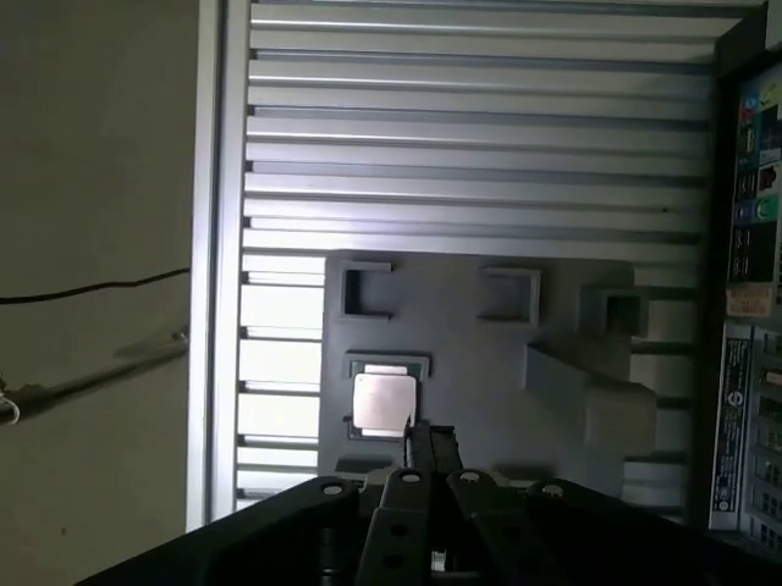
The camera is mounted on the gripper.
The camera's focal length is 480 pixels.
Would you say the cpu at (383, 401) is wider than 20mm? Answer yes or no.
Yes
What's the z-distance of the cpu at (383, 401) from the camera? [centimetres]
32.6cm
